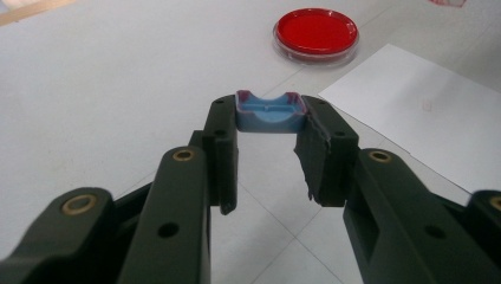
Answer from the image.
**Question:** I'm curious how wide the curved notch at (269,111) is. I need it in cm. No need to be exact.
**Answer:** Just about 1 cm.

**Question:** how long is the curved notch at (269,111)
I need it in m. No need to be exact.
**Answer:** close to 0.02 m

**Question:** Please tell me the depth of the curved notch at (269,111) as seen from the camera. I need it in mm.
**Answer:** Depth: 85 mm.

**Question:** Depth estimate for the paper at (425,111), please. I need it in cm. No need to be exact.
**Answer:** The depth is 19 cm.

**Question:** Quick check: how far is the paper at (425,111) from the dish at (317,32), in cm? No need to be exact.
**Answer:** Around 12 cm.

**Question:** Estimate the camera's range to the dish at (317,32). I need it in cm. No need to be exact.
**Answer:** Roughly 24 cm from the viewpoint.

